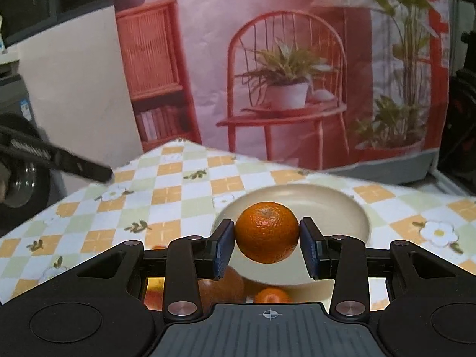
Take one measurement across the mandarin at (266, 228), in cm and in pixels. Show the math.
Actual size ≈ 3.0 cm
Opposite edges: (266, 202), (266, 263)
Apparent size = 263 - 202 = 61 px
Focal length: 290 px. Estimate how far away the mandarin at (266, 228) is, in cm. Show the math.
Distance = focal length × actual size / apparent size = 290 × 3.0 / 61 = 14.3 cm
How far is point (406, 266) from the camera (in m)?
0.074
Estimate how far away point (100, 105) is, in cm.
110.7
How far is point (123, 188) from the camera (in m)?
0.513
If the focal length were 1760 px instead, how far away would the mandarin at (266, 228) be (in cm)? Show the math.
Distance = focal length × actual size / apparent size = 1760 × 3.0 / 61 = 86.6 cm
